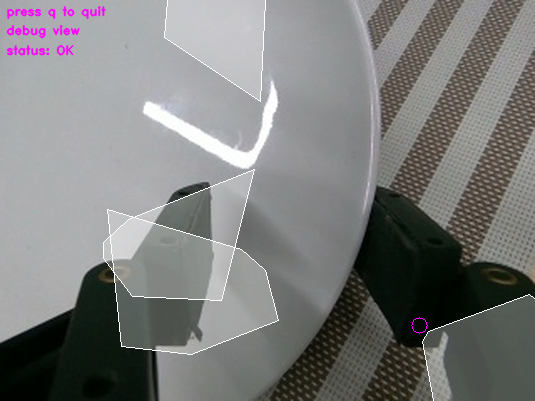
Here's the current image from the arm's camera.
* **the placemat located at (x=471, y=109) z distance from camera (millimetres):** 142
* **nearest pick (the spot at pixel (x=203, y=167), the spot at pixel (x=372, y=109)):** spot at pixel (x=372, y=109)
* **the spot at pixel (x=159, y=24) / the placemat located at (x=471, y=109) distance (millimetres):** 122
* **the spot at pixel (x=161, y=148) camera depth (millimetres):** 129
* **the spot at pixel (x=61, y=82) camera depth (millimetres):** 141
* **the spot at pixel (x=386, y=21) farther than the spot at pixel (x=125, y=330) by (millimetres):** 117
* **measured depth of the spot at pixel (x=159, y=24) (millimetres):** 128
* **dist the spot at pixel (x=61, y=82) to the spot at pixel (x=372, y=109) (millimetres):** 122
